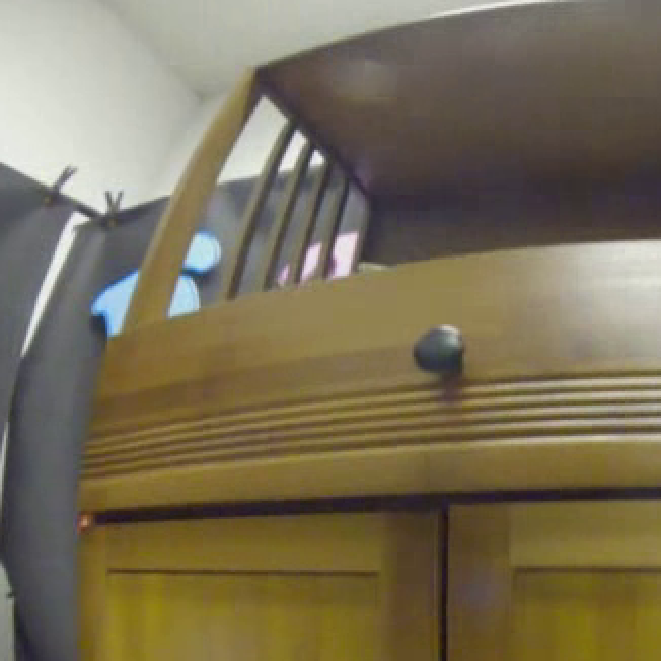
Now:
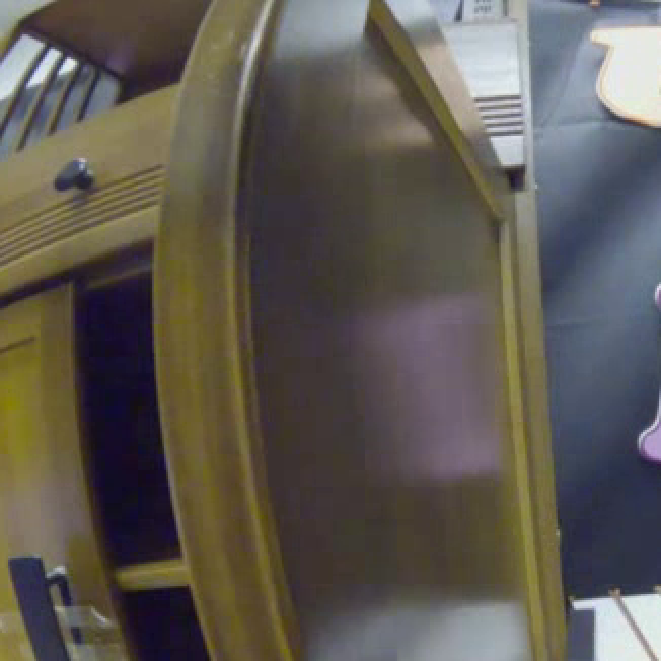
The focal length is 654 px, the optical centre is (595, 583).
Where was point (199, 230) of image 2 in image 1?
moved
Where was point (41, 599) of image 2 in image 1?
out of view
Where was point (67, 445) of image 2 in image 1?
out of view
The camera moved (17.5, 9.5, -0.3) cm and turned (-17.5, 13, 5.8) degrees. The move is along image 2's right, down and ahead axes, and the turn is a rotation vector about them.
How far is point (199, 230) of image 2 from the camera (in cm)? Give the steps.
Same point in image 1: it moved, so can't triangulate
Depth ≈ 6.5 cm
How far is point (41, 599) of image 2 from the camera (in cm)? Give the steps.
Same point in image 1: out of view, so can't triangulate
Depth ≈ 29.9 cm
